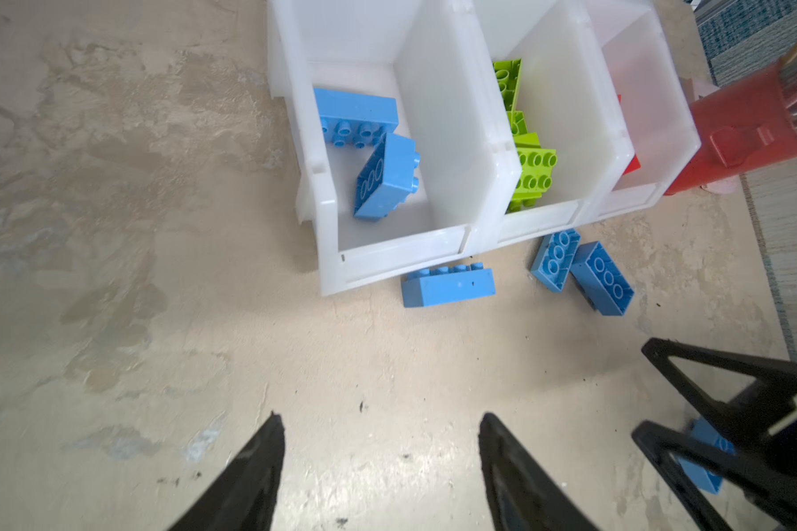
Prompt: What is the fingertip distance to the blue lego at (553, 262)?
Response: 25.3 centimetres.

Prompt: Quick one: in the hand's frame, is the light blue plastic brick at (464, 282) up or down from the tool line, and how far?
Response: Down: 2.6 centimetres.

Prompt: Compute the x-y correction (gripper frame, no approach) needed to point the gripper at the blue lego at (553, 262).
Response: Right: 16.6 centimetres, then down: 4.3 centimetres.

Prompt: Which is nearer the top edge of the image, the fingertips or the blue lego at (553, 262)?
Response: The blue lego at (553, 262).

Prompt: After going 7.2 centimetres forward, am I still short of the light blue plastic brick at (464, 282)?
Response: Yes.

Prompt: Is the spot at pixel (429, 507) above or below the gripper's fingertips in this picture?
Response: Below.

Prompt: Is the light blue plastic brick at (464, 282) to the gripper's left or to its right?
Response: Right.

